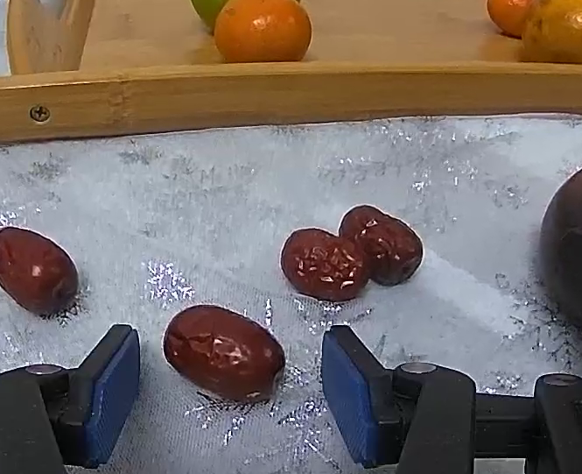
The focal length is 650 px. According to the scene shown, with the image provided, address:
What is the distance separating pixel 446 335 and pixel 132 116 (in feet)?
0.47

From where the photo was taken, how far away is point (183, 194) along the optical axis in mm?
229

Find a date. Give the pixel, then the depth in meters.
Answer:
(223, 352), 0.159 meters

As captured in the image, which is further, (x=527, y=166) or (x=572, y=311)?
(x=527, y=166)

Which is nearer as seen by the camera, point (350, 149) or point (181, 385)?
point (181, 385)

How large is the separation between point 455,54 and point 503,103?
6.6cm

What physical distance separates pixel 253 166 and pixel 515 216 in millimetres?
100

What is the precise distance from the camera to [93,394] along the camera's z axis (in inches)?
4.19

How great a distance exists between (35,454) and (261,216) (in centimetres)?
15.2

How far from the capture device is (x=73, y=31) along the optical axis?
0.31 m

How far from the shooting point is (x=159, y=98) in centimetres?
24.5

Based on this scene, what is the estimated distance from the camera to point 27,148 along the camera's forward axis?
0.795 ft

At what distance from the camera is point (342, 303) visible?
19.4cm

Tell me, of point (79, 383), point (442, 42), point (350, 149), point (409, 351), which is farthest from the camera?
point (442, 42)

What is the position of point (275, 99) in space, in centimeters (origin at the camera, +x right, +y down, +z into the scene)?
(-0.6, -5.4, 25.6)

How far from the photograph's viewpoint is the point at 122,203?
0.22 meters

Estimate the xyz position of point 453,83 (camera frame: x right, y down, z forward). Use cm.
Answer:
(7.0, -6.4, 26.8)

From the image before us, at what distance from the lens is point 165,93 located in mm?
244
